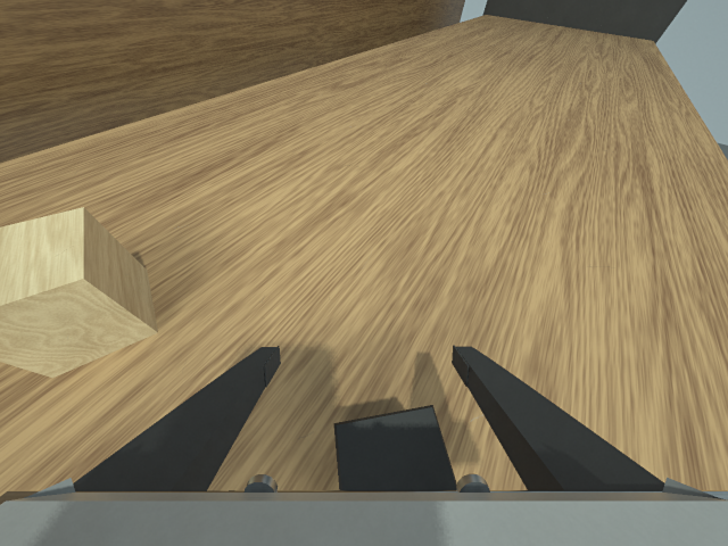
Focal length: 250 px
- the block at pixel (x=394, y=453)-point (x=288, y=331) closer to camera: block at pixel (x=394, y=453)
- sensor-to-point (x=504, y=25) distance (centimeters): 91.7
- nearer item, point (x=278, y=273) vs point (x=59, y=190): point (x=278, y=273)
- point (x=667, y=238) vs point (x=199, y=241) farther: point (x=667, y=238)
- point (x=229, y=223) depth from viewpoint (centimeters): 19.4
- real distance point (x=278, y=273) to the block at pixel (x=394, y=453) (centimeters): 12.4
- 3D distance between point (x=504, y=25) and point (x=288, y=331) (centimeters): 133.8
